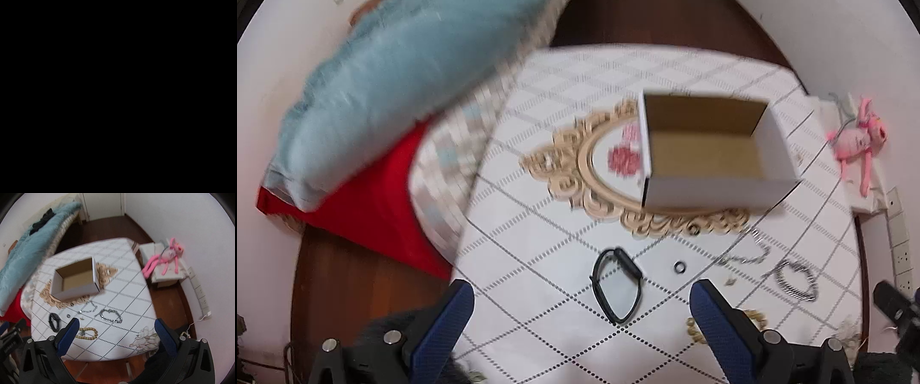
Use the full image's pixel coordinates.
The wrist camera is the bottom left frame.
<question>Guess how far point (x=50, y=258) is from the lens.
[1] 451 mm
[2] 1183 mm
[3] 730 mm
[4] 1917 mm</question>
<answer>1</answer>
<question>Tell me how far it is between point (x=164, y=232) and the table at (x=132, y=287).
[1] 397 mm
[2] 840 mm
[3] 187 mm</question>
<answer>2</answer>
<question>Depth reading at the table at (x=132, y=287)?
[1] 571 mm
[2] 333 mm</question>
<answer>2</answer>
